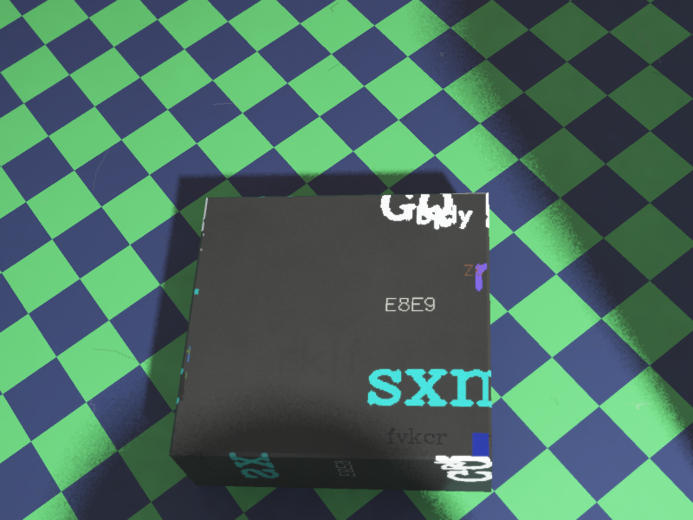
The box measures 3.2 inches across.
The box is at a depth of 10.3 inches.
